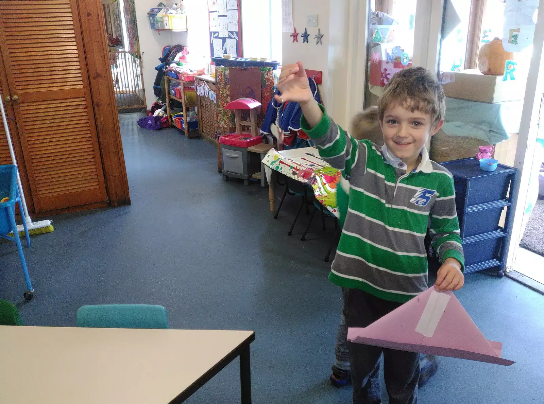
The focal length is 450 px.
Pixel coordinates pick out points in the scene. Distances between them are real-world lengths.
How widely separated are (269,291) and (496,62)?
1912 mm

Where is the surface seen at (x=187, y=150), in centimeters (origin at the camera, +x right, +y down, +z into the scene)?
(-115, -71, 613)

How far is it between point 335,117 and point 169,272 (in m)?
1.96

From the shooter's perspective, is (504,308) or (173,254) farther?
(173,254)

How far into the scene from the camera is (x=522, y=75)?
2.61 meters

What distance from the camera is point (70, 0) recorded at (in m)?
3.62

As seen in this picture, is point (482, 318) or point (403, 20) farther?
point (403, 20)

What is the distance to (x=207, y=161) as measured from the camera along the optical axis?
18.3ft

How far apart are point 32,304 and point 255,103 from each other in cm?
274

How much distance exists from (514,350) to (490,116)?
1362mm

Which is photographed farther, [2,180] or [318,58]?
[318,58]

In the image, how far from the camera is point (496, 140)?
2.77m

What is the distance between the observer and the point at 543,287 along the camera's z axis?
270 cm

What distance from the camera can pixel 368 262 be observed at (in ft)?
4.59

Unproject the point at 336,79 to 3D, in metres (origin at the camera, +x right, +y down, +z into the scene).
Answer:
(0.55, -1.04, 3.82)

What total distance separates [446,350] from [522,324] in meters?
1.53

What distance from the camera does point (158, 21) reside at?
7.51 meters

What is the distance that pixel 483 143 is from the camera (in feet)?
9.35

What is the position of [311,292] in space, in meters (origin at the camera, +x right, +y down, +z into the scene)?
(0.24, 0.55, 2.74)

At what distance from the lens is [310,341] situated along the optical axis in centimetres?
230

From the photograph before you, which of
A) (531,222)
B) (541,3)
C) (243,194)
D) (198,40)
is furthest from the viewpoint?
(198,40)

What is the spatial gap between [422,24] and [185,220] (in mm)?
2372

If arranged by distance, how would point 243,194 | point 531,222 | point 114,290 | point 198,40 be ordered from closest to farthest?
1. point 114,290
2. point 531,222
3. point 243,194
4. point 198,40
